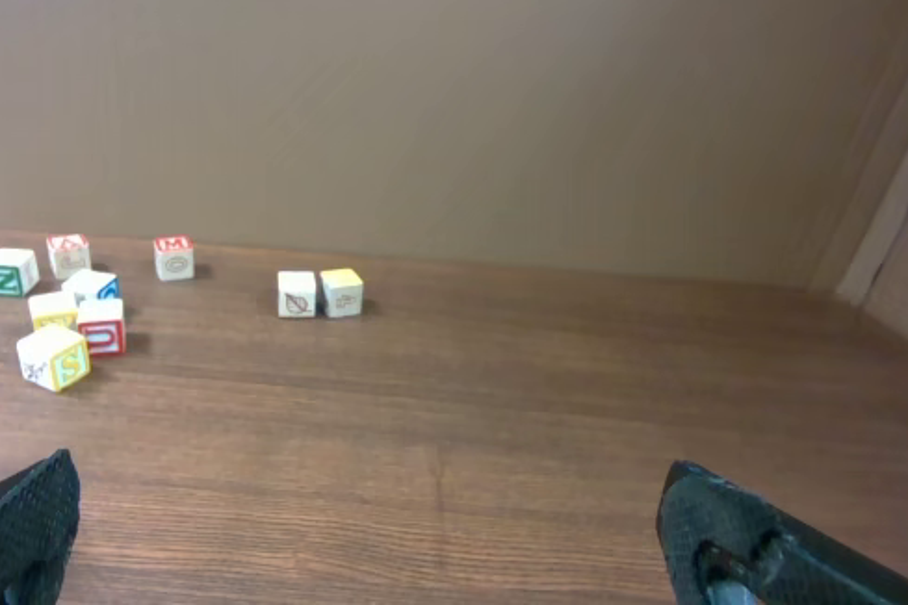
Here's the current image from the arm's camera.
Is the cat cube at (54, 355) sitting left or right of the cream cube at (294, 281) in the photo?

left

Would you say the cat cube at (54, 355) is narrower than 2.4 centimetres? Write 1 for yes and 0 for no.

0

